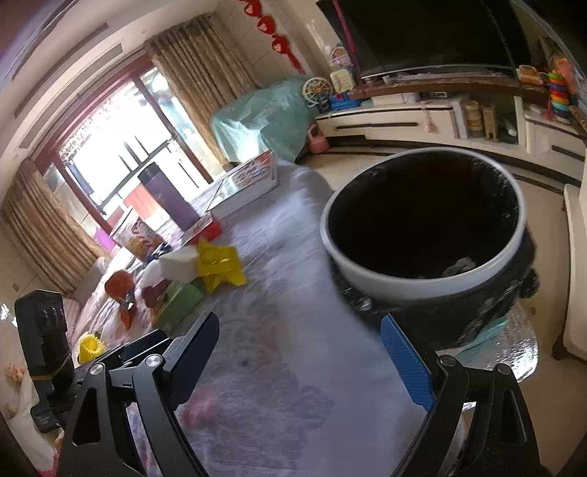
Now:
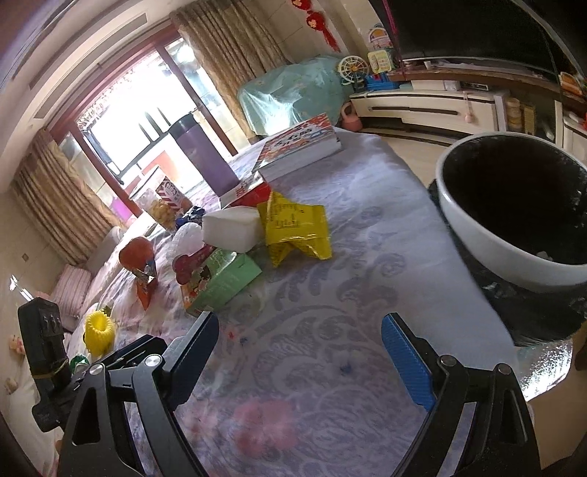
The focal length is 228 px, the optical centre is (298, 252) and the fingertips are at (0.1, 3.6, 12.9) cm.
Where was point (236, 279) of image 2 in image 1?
[185, 303]
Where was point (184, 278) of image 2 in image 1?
[151, 304]
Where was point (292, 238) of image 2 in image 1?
[215, 272]
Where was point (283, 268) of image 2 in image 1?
[216, 293]
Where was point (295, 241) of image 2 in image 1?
[219, 274]
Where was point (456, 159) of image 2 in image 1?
[356, 188]
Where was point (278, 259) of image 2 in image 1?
[211, 287]
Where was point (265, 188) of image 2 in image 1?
[213, 227]
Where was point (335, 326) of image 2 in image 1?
[242, 333]
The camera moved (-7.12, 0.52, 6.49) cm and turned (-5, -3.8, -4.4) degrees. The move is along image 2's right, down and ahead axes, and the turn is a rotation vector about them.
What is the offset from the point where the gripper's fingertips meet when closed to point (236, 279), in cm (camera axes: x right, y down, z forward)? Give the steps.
In image 1: (185, 303)
Lens distortion: too large to triangulate
Depth by eye: about 20.8 cm
Right of the camera = (x - centre x) * depth / focal length = (236 - 298) * 20.8 / 228 = -5.7 cm
Down from the camera = (y - centre y) * depth / focal length = (279 - 252) * 20.8 / 228 = 2.5 cm
From the fingertips = (right, down, depth) - fingertips = (-5.7, 2.5, 20.8) - (0.1, 3.6, 12.9) = (-5.8, -1.1, 7.9) cm
Between the fingers? no
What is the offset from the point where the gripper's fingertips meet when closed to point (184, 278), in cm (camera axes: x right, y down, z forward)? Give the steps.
In image 1: (151, 304)
Lens distortion: too large to triangulate
Depth by eye: about 21.9 cm
Right of the camera: about -12.1 cm
Down from the camera: about 2.7 cm
From the fingertips = (right, down, depth) - fingertips = (-12.1, 2.7, 21.9) - (0.1, 3.6, 12.9) = (-12.2, -0.9, 9.0) cm
Between the fingers? no
